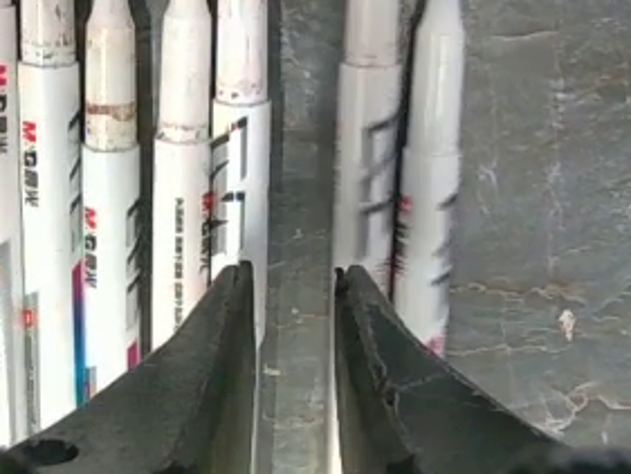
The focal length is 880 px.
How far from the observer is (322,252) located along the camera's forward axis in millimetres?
165

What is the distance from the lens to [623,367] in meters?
0.177

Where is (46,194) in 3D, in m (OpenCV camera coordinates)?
(-0.046, -0.007, 0.149)

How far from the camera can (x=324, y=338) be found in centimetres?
17.2

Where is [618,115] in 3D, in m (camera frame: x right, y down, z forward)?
(0.054, -0.022, 0.156)

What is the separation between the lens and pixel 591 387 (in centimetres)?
17.9

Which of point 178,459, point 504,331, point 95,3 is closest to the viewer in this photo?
point 178,459

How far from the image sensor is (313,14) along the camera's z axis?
147 millimetres

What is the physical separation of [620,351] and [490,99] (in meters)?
0.059

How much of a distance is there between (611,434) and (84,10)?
0.436ft

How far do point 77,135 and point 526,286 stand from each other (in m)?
0.088

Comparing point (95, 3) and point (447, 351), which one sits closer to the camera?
point (95, 3)

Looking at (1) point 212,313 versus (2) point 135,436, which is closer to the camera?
(2) point 135,436

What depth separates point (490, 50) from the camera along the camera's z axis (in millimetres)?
151

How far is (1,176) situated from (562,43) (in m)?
0.099

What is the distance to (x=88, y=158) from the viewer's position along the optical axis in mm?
147

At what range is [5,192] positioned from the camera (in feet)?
0.490

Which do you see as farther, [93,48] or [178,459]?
[93,48]

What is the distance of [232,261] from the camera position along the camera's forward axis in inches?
6.09

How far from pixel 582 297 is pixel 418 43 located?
60 millimetres

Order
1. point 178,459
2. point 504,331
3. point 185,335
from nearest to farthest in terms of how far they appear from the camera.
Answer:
point 178,459 < point 185,335 < point 504,331

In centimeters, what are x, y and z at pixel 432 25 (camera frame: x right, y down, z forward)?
(2.0, -3.6, 14.8)
